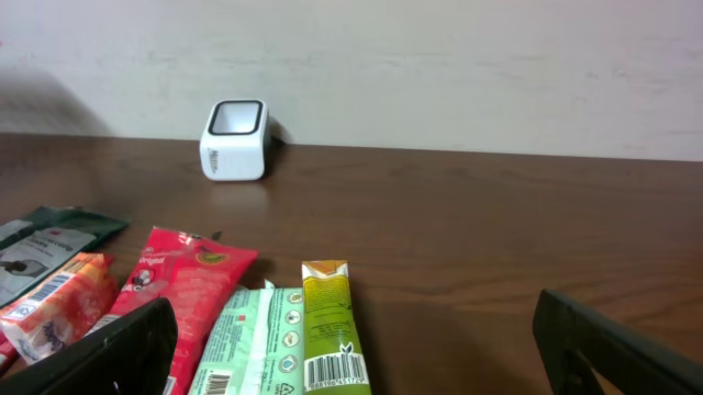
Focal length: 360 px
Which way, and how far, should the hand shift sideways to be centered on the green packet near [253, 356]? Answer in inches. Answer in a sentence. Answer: With respect to the gripper tips, the lateral displacement of the green packet near [253, 356] is 2.6 in to the left.
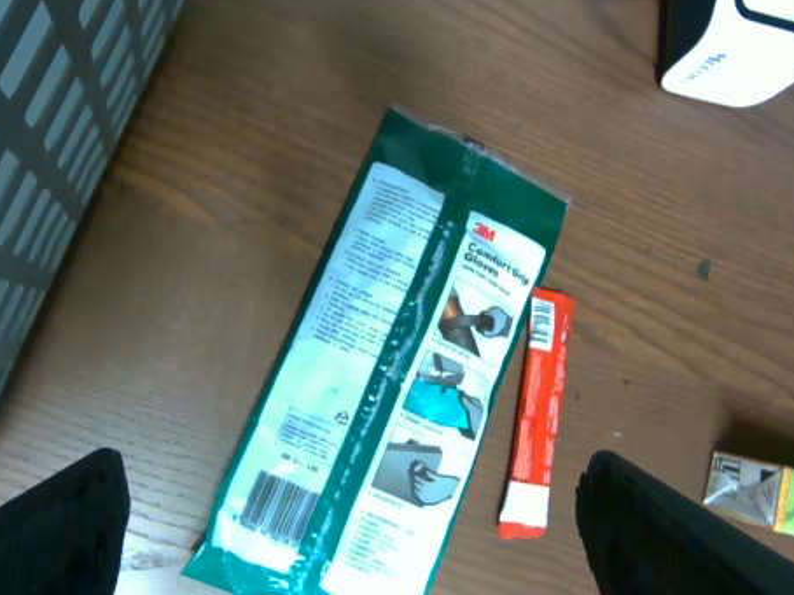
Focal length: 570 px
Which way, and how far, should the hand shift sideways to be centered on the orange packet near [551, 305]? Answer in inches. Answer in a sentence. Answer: With respect to the gripper tips, the lateral displacement of the orange packet near [551, 305] is 5.3 in to the right.
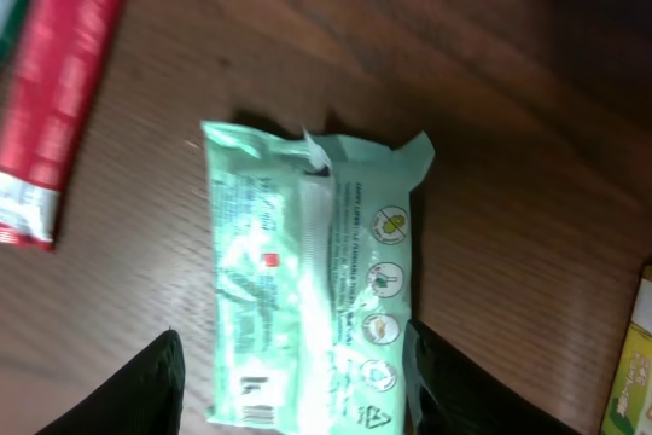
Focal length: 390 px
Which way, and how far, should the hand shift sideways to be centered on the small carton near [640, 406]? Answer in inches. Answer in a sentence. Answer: With respect to the gripper tips, the lateral displacement of the small carton near [640, 406] is 4.8 in to the right.
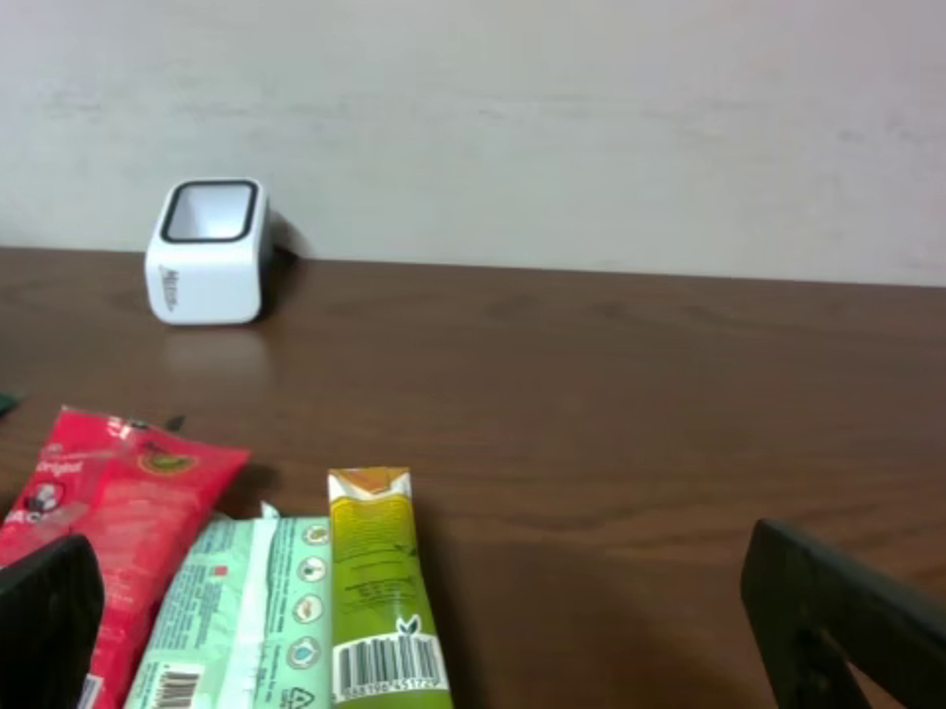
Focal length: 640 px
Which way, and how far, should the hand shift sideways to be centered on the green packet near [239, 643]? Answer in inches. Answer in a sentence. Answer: With respect to the gripper tips, the lateral displacement of the green packet near [239, 643] is 2.6 in to the left.
